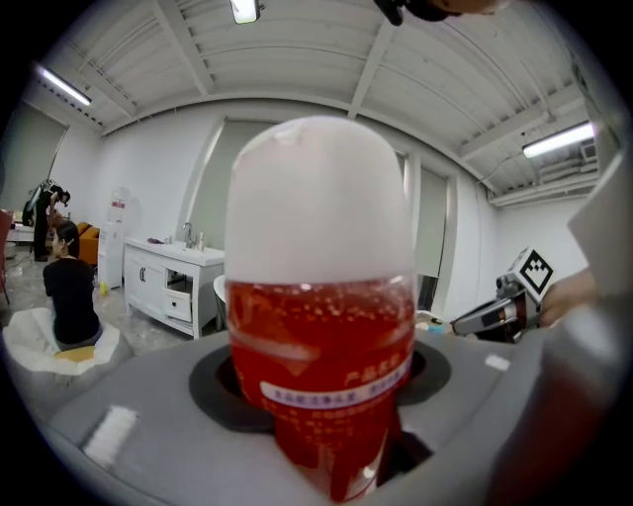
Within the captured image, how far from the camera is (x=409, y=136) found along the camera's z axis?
150.8 cm

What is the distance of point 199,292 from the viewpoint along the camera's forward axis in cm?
89.6

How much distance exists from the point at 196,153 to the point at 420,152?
9.172 ft

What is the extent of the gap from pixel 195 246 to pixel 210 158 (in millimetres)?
1097

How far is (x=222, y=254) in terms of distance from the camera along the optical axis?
124.0 cm

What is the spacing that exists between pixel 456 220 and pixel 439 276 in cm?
83.0

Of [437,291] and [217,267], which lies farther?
[437,291]

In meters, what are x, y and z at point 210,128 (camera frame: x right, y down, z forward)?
(-1.322, -1.500, 1.269)

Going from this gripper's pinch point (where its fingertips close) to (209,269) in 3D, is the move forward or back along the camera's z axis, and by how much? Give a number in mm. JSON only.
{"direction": "forward", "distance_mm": 889}

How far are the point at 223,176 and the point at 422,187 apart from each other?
8.491 ft

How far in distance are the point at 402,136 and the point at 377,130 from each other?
36.0cm

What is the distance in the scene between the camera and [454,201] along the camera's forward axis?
1683 millimetres

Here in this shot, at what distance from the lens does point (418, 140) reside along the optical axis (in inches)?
59.98

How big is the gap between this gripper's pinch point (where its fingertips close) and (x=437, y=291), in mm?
2449

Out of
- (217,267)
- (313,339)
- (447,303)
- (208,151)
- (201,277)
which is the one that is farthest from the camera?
(447,303)

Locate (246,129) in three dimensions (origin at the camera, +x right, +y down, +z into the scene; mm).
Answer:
(-903, -1535, 1465)

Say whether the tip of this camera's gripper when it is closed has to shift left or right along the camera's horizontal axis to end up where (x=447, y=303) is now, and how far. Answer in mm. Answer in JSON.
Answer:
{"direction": "right", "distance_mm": 1754}

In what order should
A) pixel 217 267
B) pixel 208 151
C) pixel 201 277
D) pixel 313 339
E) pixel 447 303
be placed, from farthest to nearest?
pixel 447 303, pixel 208 151, pixel 217 267, pixel 201 277, pixel 313 339

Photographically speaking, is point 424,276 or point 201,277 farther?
point 424,276

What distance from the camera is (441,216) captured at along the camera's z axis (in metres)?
1.825

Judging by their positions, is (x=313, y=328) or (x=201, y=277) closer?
(x=313, y=328)

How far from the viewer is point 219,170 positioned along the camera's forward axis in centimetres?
143.2

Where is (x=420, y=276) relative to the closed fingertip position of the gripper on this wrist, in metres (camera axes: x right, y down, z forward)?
(1.446, 0.301, 1.758)

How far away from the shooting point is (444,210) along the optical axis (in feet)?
6.015

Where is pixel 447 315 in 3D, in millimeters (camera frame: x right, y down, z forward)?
(1803, 903, 1607)

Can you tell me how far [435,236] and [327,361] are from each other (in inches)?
96.20

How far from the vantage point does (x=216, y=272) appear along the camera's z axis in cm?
113.1
